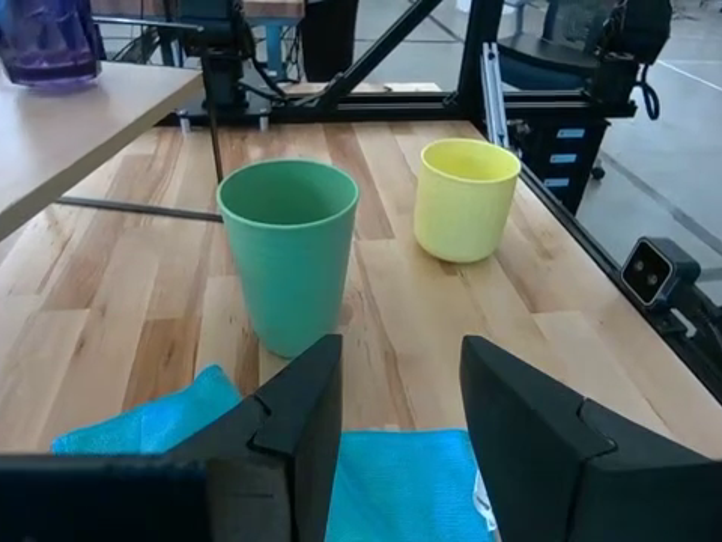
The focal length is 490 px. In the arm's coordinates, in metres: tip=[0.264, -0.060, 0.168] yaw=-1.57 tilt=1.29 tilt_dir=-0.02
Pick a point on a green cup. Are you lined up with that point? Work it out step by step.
Green cup: at (288, 247)
Going straight down, the gripper lands: below the picture
Gap right in the picture ~ -0.051 m
Gap up in the picture ~ 0.152 m
Picture right, in the arm's axes = (cos(yaw), sin(yaw)) = (cos(-1.57), sin(-1.57)) = (0.001, -1.000)
Picture up, in the arm's axes = (-sin(yaw), cos(yaw)) = (1.000, 0.001)
Move = gap right * picture right + gap up * picture up = -0.051 * (0.001, -1.000) + 0.152 * (1.000, 0.001) = (0.152, 0.051) m
Target = tip + move = (0.264, -0.060) + (0.152, 0.051) = (0.416, -0.009) m
Distance to move = sqrt(0.152**2 + 0.051**2) = 0.160 m
Lined up (within 0.02 m)? 0.160 >= 0.02, so no
